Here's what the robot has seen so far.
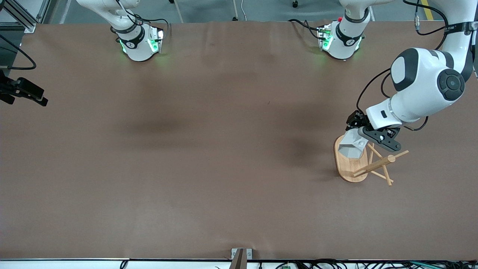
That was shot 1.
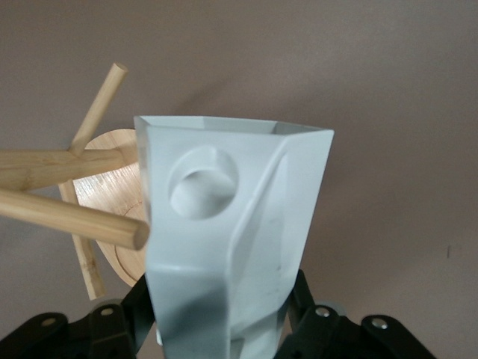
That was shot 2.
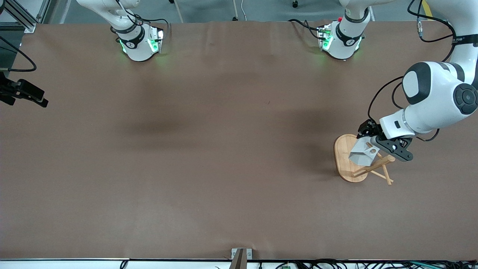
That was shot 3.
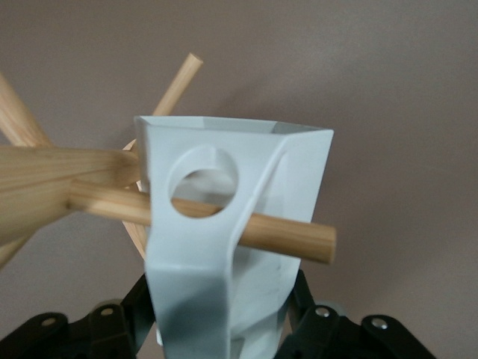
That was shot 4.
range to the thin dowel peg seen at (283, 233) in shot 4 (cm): 8
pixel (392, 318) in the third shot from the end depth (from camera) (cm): 10
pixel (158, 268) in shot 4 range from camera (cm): 8
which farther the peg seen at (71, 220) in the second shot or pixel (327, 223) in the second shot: pixel (327, 223) in the second shot
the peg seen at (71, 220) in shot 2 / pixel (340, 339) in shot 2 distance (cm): 10
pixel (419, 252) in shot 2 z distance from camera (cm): 43
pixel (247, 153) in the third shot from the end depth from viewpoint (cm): 10
